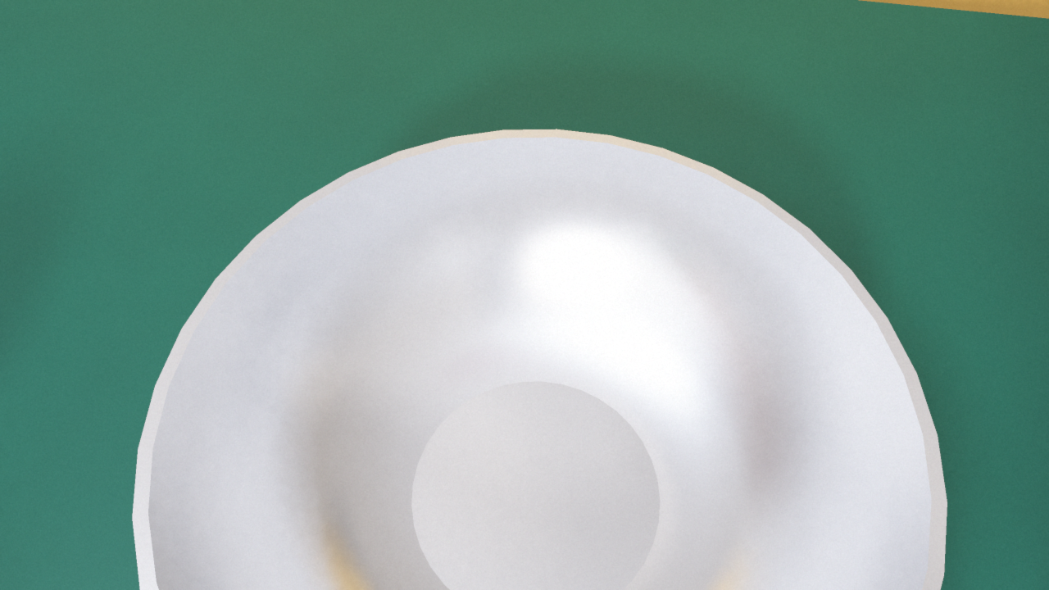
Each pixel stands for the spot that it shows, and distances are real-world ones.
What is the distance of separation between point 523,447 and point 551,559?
0.031 m

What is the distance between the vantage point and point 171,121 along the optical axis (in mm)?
287

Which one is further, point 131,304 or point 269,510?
point 131,304

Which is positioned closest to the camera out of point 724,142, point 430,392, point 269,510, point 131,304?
point 269,510

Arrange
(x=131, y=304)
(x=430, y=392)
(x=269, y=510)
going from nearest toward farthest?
1. (x=269, y=510)
2. (x=430, y=392)
3. (x=131, y=304)

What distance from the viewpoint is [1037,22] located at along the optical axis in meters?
0.319

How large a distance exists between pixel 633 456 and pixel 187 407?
0.114 meters

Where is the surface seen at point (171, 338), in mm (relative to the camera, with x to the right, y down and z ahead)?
(-108, 13, 237)

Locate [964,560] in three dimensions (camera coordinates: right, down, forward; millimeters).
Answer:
(114, 69, 200)

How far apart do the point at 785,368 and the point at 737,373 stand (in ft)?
0.045

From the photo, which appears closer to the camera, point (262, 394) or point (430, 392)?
point (262, 394)

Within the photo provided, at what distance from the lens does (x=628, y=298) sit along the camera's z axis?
224 mm

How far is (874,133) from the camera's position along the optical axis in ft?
0.933

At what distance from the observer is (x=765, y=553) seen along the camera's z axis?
186 millimetres

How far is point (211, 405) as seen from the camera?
0.179m

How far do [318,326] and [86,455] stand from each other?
0.077 metres

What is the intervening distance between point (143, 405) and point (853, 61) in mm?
283

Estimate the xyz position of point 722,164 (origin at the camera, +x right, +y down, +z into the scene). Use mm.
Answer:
(71, -47, 276)

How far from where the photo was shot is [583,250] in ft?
0.736

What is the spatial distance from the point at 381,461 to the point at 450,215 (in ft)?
0.231

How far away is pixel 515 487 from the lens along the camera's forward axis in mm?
207

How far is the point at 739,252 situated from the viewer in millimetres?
205

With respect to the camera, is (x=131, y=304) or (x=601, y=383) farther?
(x=131, y=304)
